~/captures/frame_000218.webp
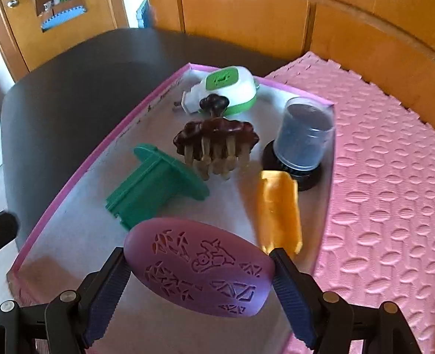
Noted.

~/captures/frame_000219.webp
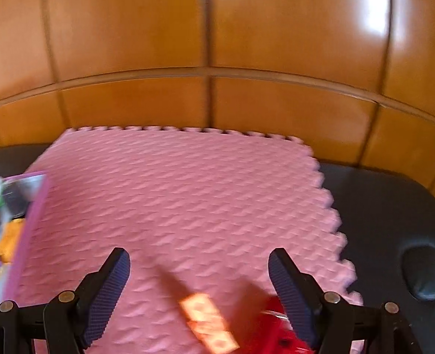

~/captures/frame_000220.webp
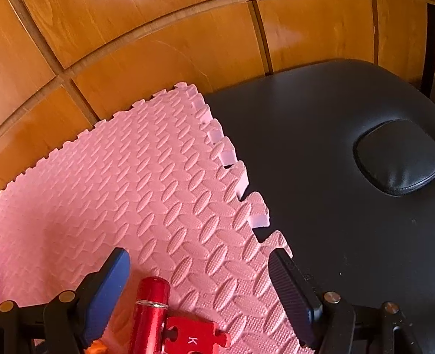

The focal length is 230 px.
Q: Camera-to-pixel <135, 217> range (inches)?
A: 9.2
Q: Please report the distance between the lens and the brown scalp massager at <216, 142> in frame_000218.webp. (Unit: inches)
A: 6.1
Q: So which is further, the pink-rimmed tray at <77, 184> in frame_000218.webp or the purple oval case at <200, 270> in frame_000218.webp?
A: pink-rimmed tray
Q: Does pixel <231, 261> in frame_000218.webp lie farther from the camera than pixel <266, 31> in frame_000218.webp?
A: Nope.
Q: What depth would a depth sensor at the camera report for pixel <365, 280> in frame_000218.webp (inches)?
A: 5.7
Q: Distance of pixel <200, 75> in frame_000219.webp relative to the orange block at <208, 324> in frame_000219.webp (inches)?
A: 16.6
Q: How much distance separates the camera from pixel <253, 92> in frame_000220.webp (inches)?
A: 15.1
